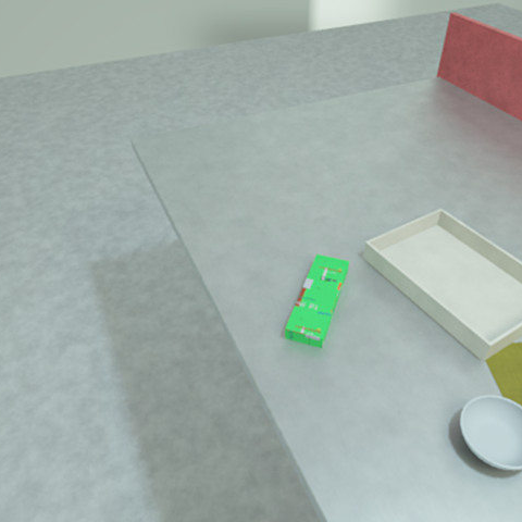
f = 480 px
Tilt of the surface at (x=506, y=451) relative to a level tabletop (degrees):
0
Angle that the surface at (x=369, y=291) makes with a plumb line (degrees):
90
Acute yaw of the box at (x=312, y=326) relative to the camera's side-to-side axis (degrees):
70
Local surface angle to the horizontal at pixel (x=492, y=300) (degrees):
0
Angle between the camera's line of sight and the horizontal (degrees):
42
